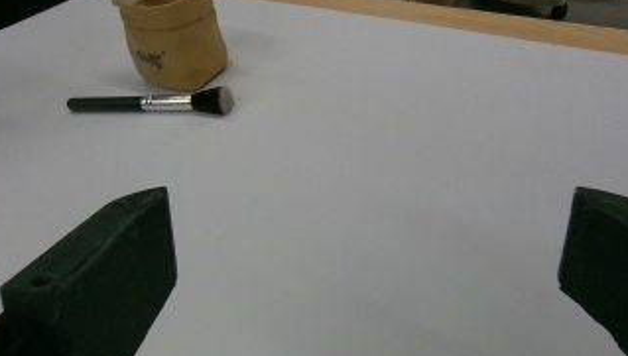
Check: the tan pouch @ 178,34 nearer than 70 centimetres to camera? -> yes
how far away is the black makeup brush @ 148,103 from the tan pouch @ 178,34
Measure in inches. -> 2.4
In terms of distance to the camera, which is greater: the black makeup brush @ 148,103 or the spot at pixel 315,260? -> black makeup brush @ 148,103
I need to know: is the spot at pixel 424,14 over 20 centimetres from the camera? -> yes
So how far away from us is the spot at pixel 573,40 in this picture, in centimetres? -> 40.7
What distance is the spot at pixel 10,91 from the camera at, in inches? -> 16.5
